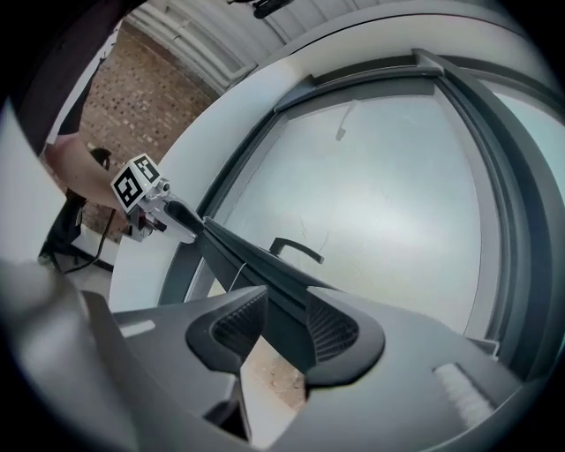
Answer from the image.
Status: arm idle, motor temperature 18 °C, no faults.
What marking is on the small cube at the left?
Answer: Black and white square-patterned markers
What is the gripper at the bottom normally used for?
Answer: Grasping and holding objects
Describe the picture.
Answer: A fisheye view over a two-jawed gripper shows a dark-framed pale panel, with a person's arm and a device bearing a marker cube at the left.
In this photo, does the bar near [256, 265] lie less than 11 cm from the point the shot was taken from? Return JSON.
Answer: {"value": false}
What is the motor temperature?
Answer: The motor temperature is 18 °C.
